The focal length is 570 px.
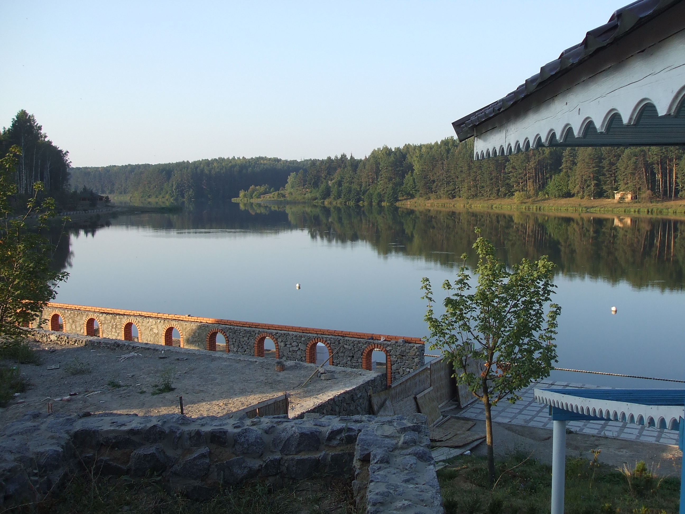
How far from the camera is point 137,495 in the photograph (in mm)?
4496

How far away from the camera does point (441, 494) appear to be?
689cm

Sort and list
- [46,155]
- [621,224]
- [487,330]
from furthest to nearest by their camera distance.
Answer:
1. [46,155]
2. [621,224]
3. [487,330]

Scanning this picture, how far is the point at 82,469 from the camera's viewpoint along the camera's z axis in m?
4.80

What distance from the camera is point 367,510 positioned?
3709 millimetres

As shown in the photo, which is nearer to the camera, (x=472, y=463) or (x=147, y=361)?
(x=472, y=463)

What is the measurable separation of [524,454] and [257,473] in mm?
7501

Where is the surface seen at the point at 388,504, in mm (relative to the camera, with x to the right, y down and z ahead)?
(301, 1620, 3723)

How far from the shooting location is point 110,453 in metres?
4.84

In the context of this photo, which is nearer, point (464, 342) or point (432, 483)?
point (432, 483)

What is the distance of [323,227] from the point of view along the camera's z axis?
6475cm

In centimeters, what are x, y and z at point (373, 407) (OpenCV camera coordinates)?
(65, 314, 1186)

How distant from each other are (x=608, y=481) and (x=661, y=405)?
21.2ft

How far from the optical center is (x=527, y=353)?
976cm

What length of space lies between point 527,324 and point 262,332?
27.2ft

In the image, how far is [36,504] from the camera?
4219 millimetres

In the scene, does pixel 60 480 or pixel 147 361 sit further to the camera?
pixel 147 361

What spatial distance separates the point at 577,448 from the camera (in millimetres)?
11188

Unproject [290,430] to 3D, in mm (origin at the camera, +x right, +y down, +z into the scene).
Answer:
(-461, 1527, 4992)

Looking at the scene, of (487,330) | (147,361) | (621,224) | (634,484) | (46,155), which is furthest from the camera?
(46,155)

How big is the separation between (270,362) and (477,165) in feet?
227

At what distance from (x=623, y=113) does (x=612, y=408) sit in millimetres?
2135

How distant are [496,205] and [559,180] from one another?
35.5 feet
